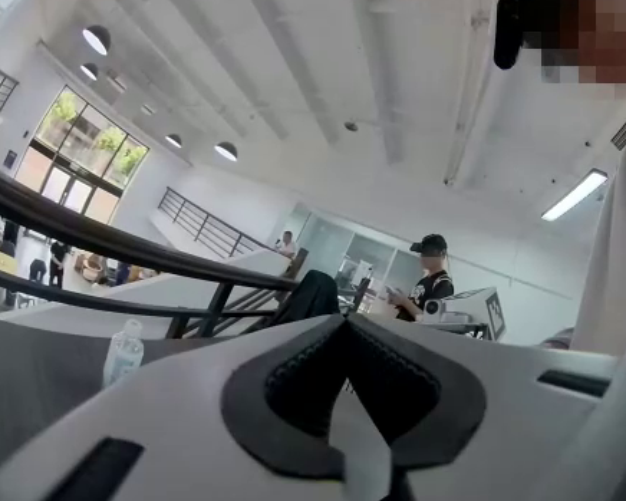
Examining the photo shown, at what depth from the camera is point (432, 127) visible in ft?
8.127

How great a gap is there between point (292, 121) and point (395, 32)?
3090mm

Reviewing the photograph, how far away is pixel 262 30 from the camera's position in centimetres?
216.4

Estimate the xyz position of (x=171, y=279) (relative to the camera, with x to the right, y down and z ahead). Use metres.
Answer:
(-1.520, 0.351, 2.223)

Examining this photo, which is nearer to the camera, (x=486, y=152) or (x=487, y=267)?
(x=486, y=152)

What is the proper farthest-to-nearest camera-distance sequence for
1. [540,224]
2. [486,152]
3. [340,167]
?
[340,167] → [540,224] → [486,152]

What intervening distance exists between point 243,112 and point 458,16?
470.9 centimetres

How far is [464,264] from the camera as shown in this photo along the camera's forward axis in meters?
3.050

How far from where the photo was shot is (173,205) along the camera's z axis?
20.142 ft

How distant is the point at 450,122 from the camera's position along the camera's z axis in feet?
7.272

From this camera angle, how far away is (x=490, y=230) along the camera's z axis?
288.4 centimetres

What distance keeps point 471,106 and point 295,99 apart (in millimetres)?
3089

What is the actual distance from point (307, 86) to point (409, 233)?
10.116 feet

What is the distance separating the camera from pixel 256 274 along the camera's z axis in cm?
111.6

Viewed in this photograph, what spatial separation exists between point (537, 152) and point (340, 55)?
2.918 meters

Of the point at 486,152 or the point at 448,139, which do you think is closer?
the point at 486,152

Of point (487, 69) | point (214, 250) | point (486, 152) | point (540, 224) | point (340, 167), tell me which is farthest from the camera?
point (214, 250)

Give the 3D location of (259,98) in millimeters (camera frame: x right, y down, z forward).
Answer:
(-1226, -3094, 3808)

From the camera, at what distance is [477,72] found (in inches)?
47.96

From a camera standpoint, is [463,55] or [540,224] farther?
[540,224]

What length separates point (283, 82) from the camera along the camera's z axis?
3110 millimetres

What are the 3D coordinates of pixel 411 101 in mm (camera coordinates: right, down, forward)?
(1286, -1971, 2250)

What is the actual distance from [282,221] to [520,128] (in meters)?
4.475
